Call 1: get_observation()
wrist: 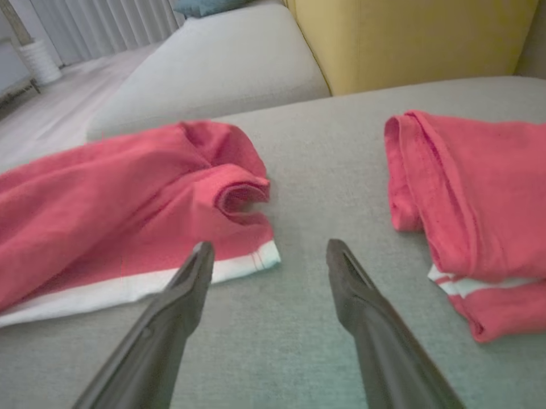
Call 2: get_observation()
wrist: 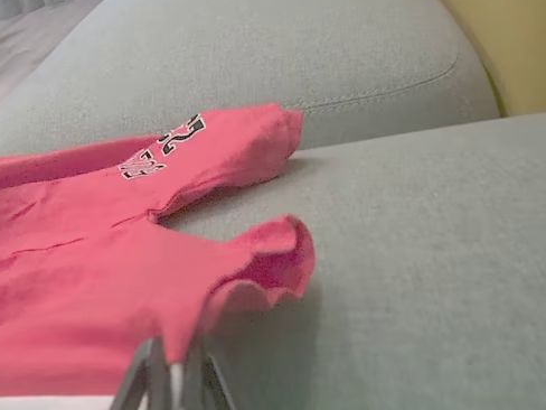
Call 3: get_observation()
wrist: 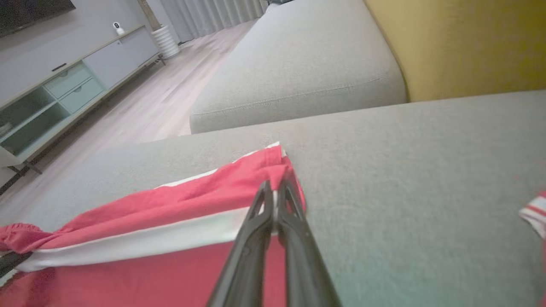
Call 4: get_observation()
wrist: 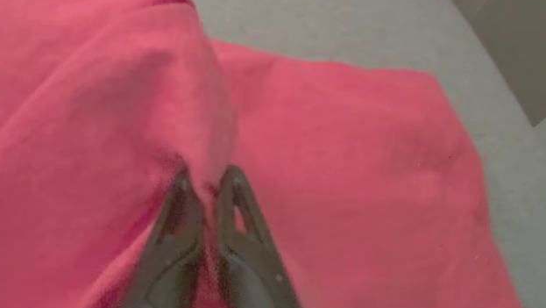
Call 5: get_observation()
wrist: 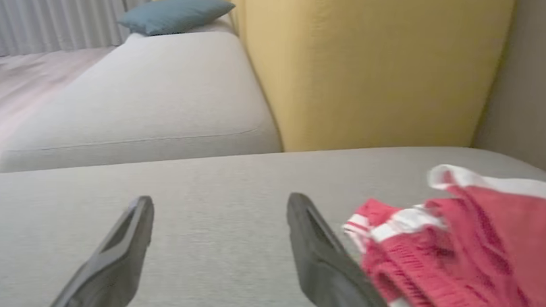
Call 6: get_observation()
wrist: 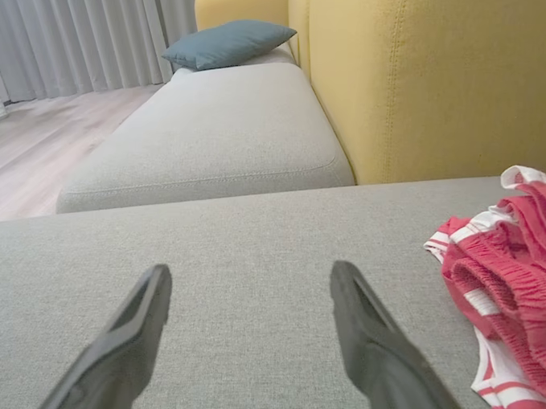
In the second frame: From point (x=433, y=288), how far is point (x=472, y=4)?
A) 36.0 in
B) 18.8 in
B
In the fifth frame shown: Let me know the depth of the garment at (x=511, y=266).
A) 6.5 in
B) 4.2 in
A
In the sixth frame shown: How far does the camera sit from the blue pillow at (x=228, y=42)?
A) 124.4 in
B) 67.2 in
B
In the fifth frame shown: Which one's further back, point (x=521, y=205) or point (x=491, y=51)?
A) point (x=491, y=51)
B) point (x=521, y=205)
A
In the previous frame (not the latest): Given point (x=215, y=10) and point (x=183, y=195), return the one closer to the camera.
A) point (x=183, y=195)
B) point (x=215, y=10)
A
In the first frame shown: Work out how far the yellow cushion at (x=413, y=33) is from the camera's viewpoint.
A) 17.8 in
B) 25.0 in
A
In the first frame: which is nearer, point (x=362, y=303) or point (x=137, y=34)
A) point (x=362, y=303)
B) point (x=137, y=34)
A
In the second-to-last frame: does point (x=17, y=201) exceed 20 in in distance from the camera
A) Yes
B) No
B
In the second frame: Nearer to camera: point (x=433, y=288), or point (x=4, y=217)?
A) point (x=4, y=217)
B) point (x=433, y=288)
B
